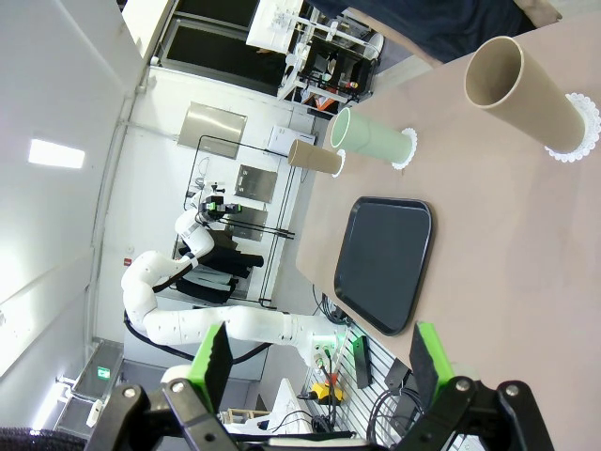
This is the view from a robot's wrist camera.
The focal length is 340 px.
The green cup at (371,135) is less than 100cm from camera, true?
Yes

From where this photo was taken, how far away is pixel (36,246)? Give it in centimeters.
About 239.3cm

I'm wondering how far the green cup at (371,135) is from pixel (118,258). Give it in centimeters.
About 456.6cm

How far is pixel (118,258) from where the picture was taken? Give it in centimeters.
About 427.4cm

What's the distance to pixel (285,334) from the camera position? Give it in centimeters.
About 107.0cm

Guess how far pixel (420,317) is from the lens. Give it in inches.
About 21.7in

